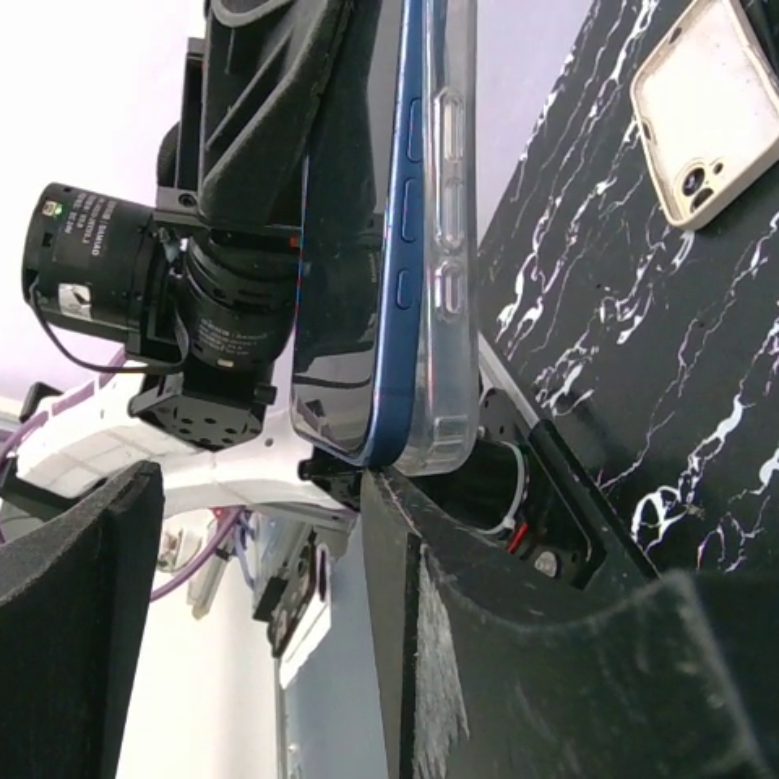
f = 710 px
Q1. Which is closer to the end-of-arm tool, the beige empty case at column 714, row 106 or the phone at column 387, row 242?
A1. phone

